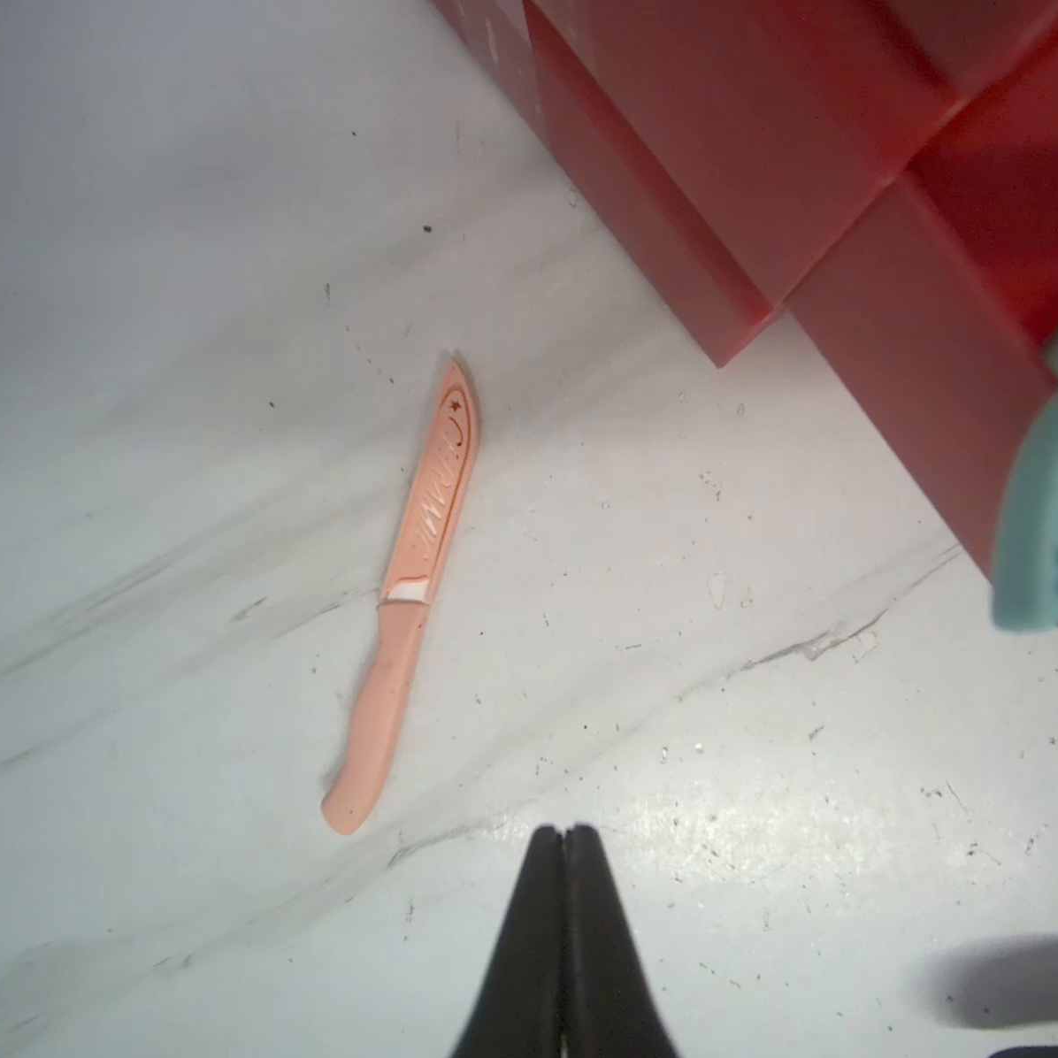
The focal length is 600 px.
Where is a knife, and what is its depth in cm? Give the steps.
Pixel: (452, 444)
Opposite edges: (343, 833), (468, 382)
Apparent size = √((468 − 343)² + (833 − 382)²) = 468 px
Actual size ≈ 16.8 cm
Depth = focal length × actual size ÷ apparent size = 600 × 16.8 ÷ 468 = 21.5 cm
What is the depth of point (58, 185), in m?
0.234
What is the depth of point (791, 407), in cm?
21.4
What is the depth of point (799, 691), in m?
0.219
